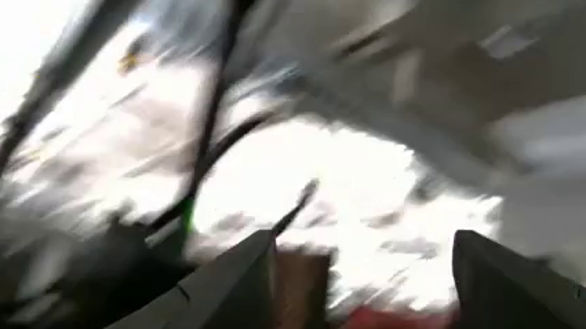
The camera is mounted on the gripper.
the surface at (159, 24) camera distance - 2.52 m
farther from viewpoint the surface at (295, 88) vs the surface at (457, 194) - the surface at (457, 194)
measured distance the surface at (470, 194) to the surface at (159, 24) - 2.89 m
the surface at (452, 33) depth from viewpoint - 2.24 m
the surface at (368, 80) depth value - 3.22 m
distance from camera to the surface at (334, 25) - 2.86 m
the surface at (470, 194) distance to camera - 3.89 m
